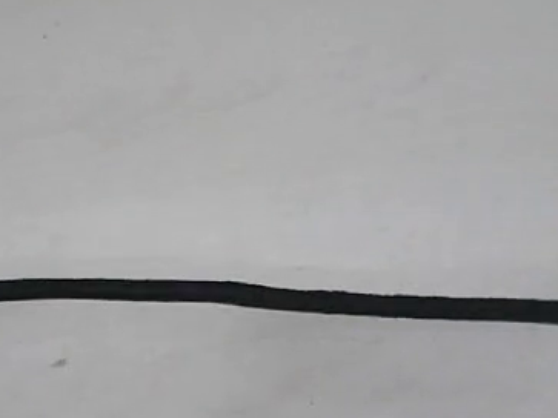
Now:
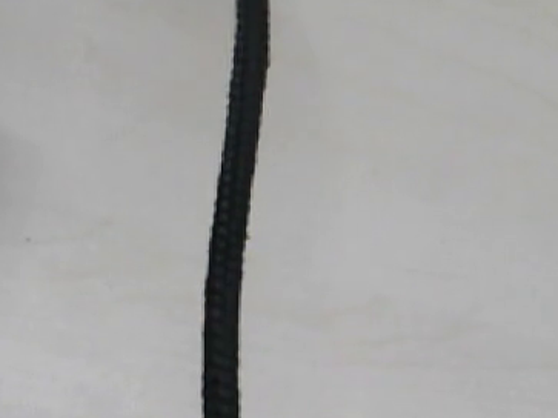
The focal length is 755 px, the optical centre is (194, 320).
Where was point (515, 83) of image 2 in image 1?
out of view
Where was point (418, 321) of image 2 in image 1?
[142, 104]
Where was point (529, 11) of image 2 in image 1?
out of view
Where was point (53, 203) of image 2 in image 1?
out of view
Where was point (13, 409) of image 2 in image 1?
out of view
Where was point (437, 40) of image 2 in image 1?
out of view
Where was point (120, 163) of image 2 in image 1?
out of view
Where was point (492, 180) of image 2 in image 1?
out of view
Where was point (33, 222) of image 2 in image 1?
out of view
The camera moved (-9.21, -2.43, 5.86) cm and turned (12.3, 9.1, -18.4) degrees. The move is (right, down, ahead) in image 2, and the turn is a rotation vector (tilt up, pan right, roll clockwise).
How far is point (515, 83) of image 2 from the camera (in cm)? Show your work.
Match in image 1: out of view, so can't triangulate
Depth ≈ 20.1 cm
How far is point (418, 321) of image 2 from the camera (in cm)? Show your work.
Match in image 1: (142, 104)
Lens distortion: small
Without the rotation = (142, 104) rotated by (-12.3, -9.1, 18.4) degrees = (70, 243)
Shift in x = 70 − 418 = -348 px
Pixels from centre = 70 − 194 = -124 px
Depth = (focal length × move right − pixels from centre × move ahead) / shift = (755 × (-9.21) − (-124) × 5.86) / (-348) = (-6953.55 − (-726.64)) / (-348) = -6226.91 / (-348) = 17.9 cm
